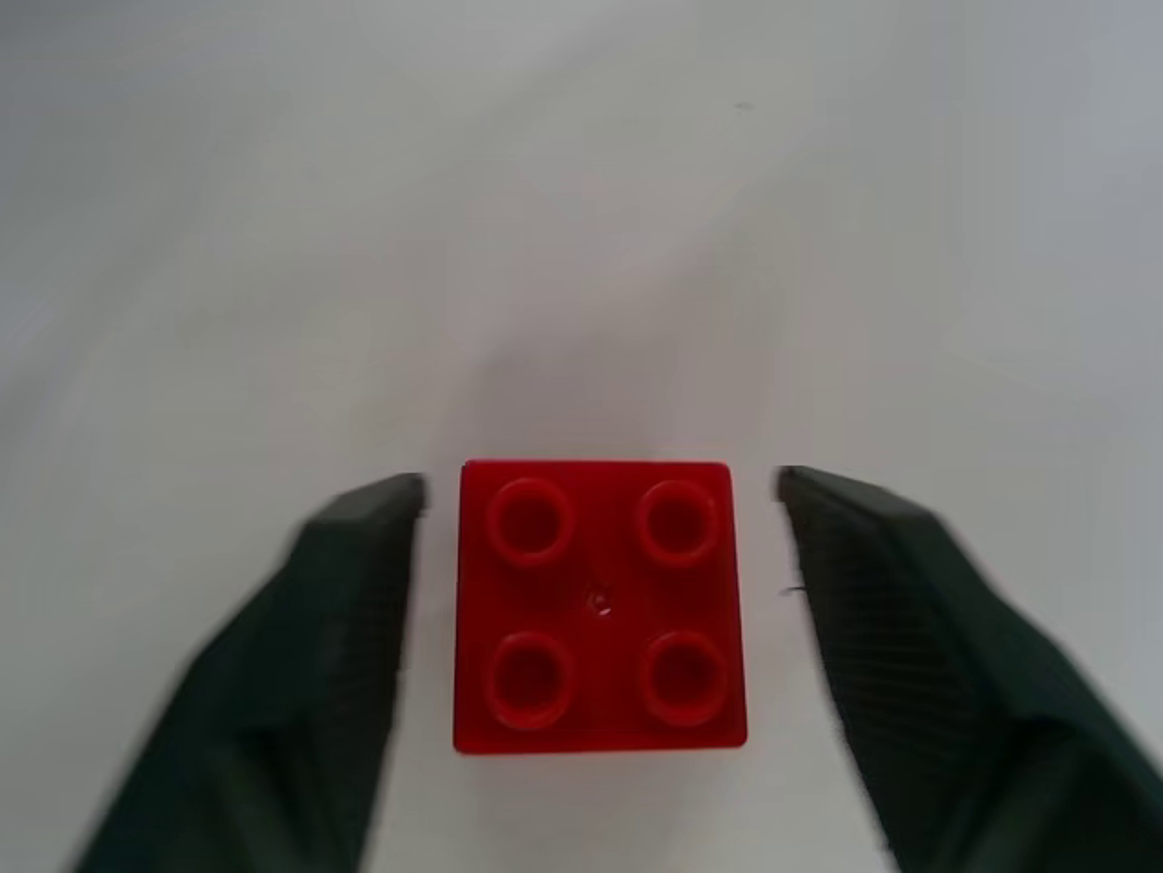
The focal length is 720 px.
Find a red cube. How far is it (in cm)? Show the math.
Pixel: (600, 641)
Edge pixels: (458, 606), (738, 606)
Apparent size = 738 - 458 = 280 px
Real size ≈ 3.5 cm
Distance = focal length * real size / apparent size = 720 * 3.5 / 280 = 9.0 cm
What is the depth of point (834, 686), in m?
0.091
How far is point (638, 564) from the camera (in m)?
0.092
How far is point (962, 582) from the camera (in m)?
0.068
